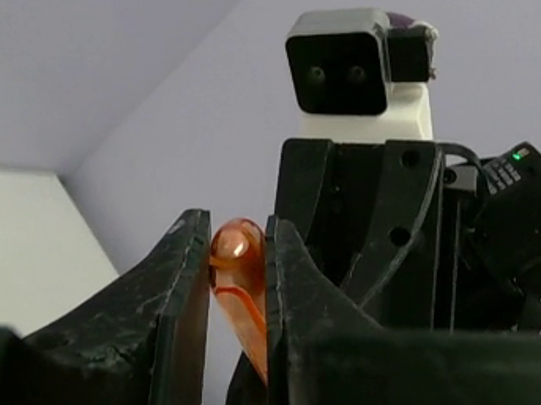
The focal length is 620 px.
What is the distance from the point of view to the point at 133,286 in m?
0.100

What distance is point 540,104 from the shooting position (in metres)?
0.751

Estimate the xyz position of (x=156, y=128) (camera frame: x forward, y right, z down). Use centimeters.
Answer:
(97.4, -18.0, -11.8)

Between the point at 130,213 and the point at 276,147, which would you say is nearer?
the point at 276,147

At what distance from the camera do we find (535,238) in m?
0.295

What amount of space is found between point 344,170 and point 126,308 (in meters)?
0.173

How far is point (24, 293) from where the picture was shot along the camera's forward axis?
2.435 ft

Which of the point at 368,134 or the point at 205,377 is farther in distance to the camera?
the point at 205,377

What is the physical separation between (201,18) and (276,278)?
832 mm

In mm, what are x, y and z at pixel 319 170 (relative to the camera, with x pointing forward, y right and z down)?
(246, 19, -13)

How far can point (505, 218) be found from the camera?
0.300 m

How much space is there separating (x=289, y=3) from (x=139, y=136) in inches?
12.44

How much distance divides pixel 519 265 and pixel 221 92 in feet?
2.266

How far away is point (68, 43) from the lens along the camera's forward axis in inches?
29.65

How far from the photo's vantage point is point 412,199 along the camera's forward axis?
0.742 feet

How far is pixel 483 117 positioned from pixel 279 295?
2.432 feet

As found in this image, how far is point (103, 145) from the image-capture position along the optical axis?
101.2cm

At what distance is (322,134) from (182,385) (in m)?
0.193

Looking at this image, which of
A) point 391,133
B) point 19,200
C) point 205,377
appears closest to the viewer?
point 391,133

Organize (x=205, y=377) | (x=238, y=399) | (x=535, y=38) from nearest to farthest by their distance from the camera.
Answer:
(x=238, y=399), (x=535, y=38), (x=205, y=377)

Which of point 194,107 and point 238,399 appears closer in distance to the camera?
point 238,399

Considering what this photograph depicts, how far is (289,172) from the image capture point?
0.251m

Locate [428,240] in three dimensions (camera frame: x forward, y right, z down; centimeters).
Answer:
(21.9, 5.5, 1.3)
